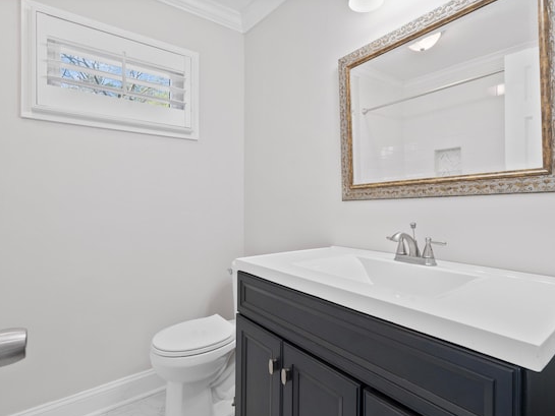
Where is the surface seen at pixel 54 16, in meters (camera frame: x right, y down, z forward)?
(-1.13, -0.97, 1.60)

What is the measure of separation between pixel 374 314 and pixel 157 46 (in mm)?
1966

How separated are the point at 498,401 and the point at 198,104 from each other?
2.05 m

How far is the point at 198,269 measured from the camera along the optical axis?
6.77 ft

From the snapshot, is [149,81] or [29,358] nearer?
[29,358]

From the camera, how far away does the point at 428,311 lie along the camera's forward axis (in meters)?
0.62

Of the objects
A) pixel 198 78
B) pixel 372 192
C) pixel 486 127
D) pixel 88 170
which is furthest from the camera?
pixel 198 78

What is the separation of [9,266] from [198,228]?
3.10 feet

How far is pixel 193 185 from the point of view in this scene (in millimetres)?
2052

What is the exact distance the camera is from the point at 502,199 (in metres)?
1.00

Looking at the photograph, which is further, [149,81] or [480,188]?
[149,81]

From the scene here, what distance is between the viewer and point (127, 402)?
178cm

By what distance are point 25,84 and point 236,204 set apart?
1.30m

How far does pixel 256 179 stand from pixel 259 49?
2.95 feet

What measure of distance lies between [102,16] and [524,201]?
2.19m

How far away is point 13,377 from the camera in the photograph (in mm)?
1523

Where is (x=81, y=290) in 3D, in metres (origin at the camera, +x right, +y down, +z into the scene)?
(-1.04, 0.44, 1.69)

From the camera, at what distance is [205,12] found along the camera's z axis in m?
2.07

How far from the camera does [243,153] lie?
227 centimetres

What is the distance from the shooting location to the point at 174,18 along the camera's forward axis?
1978 mm

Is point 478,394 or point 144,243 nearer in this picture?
point 478,394

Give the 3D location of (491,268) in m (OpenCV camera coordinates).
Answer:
(0.72, 0.20, 1.02)

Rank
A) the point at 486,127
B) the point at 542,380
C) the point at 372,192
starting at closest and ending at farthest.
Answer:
the point at 542,380 < the point at 486,127 < the point at 372,192
